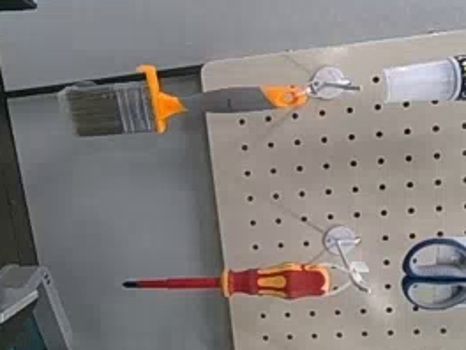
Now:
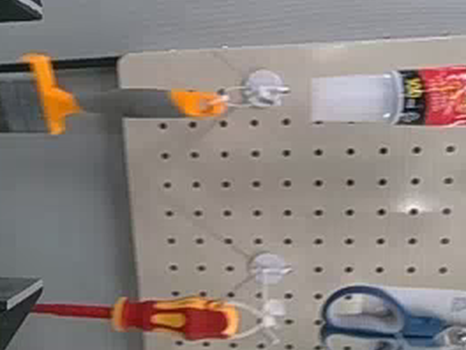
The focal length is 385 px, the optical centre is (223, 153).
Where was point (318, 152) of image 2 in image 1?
[379, 134]
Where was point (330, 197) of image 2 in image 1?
[392, 172]
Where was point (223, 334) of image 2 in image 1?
[321, 291]
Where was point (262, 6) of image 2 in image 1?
[319, 14]
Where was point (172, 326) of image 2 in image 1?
[275, 287]
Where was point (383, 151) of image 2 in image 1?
[436, 128]
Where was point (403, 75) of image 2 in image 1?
[459, 59]
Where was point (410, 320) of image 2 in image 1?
out of view
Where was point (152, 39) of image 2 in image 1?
[224, 49]
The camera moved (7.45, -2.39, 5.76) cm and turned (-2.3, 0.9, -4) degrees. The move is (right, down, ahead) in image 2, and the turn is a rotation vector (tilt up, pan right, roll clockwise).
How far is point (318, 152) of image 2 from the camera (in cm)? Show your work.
Match in image 1: (379, 134)
Lens distortion: small
Corrected for the turn = (379, 134) rotated by (2.3, -0.9, 4) degrees = (374, 129)
Disparity in x = 374 - 318 = 56 px
Pixels from centre = 374 - 223 = 151 px
Depth = (focal length * move right - pixels from centre * move ahead) / disparity = (385 * 7.45 - 151 * 5.76) / 56 = (2868.25 - 869.76) / 56 = 1998.49 / 56 = 35.7 cm
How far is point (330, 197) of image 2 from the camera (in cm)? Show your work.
Match in image 1: (392, 172)
Lens distortion: small
Corrected for the turn = (392, 172) rotated by (2.3, -0.9, 4) degrees = (383, 168)
Disparity in x = 383 - 330 = 53 px
Pixels from centre = 383 - 223 = 160 px
Depth = (focal length * move right - pixels from centre * move ahead) / disparity = (385 * 7.45 - 160 * 5.76) / 53 = (2868.25 - 921.6) / 53 = 1946.65 / 53 = 36.7 cm
